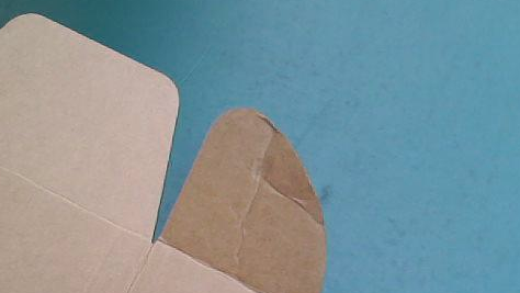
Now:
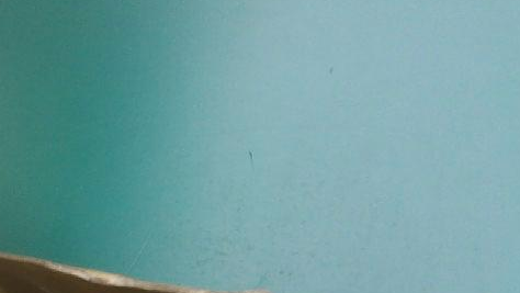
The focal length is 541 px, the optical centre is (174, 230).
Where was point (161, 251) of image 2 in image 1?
[218, 68]
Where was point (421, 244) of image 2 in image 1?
[503, 86]
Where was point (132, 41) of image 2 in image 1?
out of view
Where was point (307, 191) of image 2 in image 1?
[387, 20]
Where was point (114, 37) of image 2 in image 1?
out of view
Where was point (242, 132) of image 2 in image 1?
out of view
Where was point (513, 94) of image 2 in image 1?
out of view
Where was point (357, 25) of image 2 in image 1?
out of view
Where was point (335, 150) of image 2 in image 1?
out of view
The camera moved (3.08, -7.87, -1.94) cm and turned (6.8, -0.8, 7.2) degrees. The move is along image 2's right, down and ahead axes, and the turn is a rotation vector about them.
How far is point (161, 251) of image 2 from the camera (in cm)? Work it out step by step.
Match in image 1: (218, 68)
Lens distortion: small
With the camera's turn undone = (218, 68) rotated by (-6.8, 0.8, -7.2) degrees = (208, 131)
Disparity in y = 131 − 251 = -120 px
Pixels from centre = 131 − 230 = -99 px
Depth = (focal length × move down − pixels from centre × move ahead) / disparity = (541 × (-7.87) − (-99) × (-1.94)) / (-120) = (-4257.67 − 192.06) / (-120) = -4449.73 / (-120) = 37.1 cm
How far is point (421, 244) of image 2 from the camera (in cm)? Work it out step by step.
Match in image 1: (503, 86)
Lens distortion: small
With the camera's turn undone = (503, 86) rotated by (-6.8, 0.8, -7.2) degrees = (488, 113)
Disparity in y = 113 − 244 = -131 px
Pixels from centre = 113 − 230 = -117 px
Depth = (focal length × move down − pixels from centre × move ahead) / disparity = (541 × (-7.87) − (-117) × (-1.94)) / (-131) = (-4257.67 − 226.98) / (-131) = -4484.65 / (-131) = 34.2 cm
